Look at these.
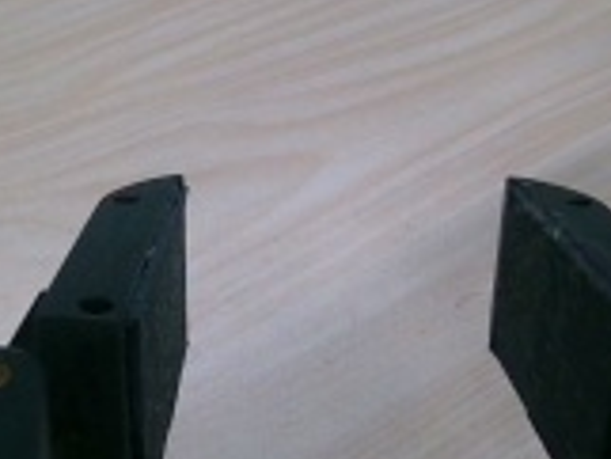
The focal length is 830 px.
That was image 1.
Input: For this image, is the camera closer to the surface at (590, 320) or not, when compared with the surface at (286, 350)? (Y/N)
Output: Y
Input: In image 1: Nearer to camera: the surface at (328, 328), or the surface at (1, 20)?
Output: surface at (328, 328)
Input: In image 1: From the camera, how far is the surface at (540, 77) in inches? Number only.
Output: 10.8
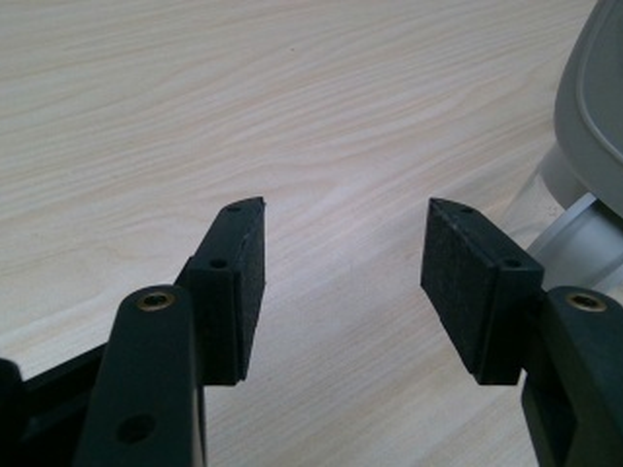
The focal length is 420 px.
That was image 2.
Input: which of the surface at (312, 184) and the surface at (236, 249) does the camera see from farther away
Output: surface at (312, 184)
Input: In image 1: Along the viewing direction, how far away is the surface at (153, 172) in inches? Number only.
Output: 9.1
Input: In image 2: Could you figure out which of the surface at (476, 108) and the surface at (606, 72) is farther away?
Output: surface at (476, 108)
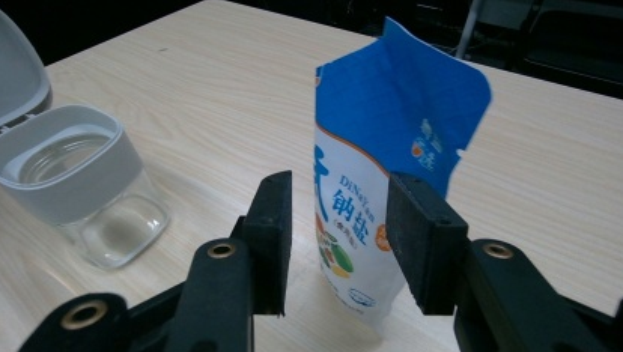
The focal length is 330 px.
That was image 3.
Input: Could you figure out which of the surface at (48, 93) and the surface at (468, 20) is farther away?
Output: surface at (468, 20)
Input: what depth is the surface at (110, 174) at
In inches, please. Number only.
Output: 8.5
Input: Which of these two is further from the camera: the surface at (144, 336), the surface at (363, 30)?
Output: surface at (363, 30)
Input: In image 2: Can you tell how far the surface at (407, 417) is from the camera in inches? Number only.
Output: 6.5
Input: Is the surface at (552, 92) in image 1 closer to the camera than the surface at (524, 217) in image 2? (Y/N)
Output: N
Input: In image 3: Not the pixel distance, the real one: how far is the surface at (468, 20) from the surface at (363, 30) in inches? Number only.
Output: 24.7
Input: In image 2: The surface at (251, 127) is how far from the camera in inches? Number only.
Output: 10.1
